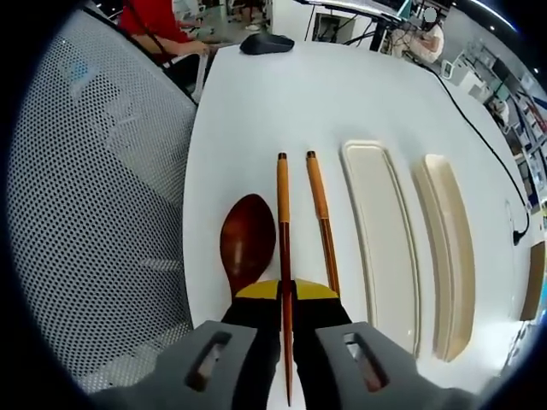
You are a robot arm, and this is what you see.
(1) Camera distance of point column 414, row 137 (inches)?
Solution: 7.2 inches
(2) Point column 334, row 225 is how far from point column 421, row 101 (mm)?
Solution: 308 millimeters
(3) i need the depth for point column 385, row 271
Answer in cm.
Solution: 12.5 centimeters
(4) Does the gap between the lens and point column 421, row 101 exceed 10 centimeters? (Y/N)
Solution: Y
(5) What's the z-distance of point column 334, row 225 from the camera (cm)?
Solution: 13.9 centimeters
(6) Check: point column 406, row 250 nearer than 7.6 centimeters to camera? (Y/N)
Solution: N
